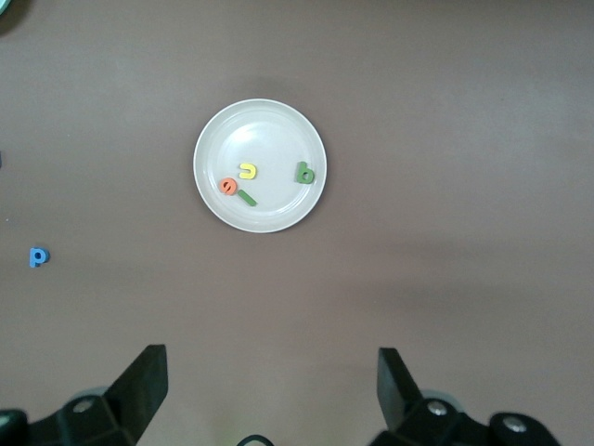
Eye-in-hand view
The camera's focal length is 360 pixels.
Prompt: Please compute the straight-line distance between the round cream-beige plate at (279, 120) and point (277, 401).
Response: About 48.6cm.

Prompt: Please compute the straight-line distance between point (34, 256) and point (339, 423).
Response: About 59.6cm.

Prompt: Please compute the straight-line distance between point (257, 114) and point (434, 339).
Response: About 47.7cm.

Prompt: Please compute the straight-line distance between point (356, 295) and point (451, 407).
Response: About 50.5cm.

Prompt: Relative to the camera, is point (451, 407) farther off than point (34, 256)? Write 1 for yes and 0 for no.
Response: 0

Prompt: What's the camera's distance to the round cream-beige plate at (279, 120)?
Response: About 54.0cm.

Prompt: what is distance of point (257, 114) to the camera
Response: About 53.8cm.

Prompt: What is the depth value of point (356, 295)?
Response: About 60.3cm.

